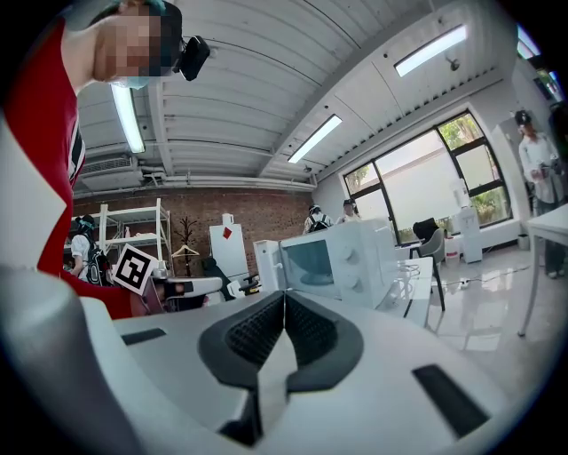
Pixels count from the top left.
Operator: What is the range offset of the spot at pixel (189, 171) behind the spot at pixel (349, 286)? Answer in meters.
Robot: 1.603 metres
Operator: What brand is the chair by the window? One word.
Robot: Unknown
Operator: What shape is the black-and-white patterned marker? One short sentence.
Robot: The marker is square.
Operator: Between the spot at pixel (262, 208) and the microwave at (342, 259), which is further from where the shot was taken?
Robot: the spot at pixel (262, 208)
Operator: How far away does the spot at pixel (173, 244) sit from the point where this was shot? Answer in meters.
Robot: 1.902 metres
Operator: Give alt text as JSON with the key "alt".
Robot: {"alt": "Fisheye view past black gripper jaws of a bright room with several people, a white appliance and large windows"}
